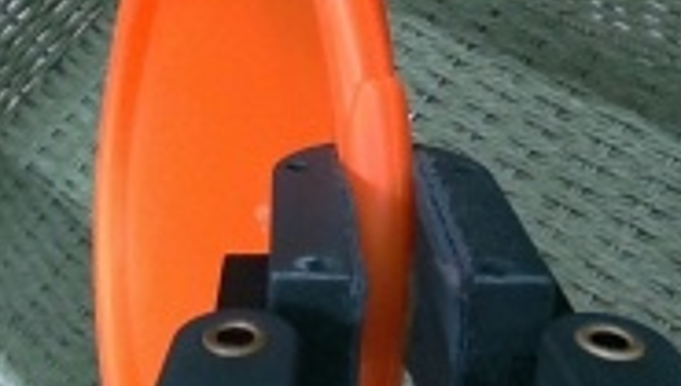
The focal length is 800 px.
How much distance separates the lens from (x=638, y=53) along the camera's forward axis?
0.341m

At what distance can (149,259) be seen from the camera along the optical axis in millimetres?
223

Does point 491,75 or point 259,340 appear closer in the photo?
point 259,340

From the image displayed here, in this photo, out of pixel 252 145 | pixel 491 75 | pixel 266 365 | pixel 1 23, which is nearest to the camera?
pixel 266 365

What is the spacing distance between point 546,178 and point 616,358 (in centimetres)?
26.8

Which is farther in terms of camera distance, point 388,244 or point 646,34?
point 646,34

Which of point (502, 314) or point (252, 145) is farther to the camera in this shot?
point (252, 145)

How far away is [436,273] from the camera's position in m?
0.083

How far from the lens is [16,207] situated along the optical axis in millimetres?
390

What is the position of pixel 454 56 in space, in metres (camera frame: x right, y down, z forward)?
(0.051, -0.062, 0.362)

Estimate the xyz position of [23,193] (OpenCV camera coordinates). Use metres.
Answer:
(-0.159, 0.000, 0.393)

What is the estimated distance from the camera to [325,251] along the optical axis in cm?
7.9

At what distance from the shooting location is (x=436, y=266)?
0.083m

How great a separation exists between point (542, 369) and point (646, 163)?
27.2cm

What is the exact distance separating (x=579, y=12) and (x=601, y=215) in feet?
0.291

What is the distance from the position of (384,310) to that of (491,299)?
0.019m

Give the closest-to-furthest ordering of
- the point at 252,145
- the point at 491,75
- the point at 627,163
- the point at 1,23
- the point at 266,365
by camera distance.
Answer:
1. the point at 266,365
2. the point at 252,145
3. the point at 627,163
4. the point at 491,75
5. the point at 1,23

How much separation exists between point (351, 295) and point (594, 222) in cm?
26.1

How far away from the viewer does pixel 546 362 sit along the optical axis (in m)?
0.070

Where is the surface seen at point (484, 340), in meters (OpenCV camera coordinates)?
(0.013, 0.014, 0.076)

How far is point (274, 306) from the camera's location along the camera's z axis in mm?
76

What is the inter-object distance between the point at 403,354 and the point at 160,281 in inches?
5.45

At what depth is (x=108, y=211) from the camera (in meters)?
0.227
